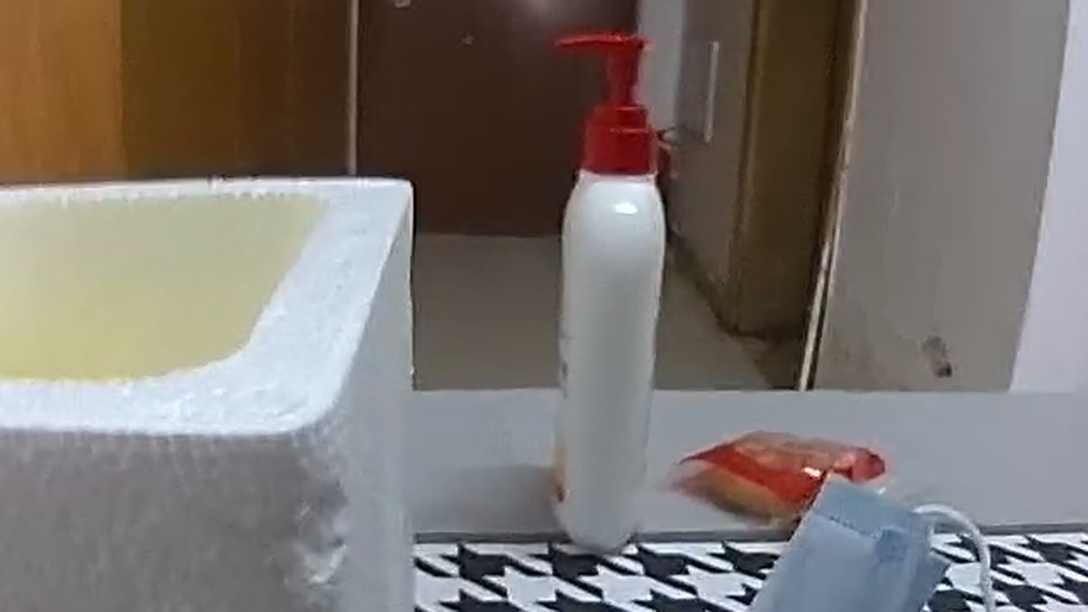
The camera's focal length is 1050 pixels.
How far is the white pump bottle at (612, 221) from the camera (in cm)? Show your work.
Real size ≈ 20.1 cm
Opposite edges: (607, 550), (616, 33)
Size in the image = sqrt((616 - 607)^2 + (550 - 33)^2) = 517 px
Depth = focal length * real size / size in the image = 1050 * 20.1 / 517 = 40.8 cm
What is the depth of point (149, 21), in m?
1.340
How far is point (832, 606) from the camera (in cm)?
27.8
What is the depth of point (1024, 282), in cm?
139.5
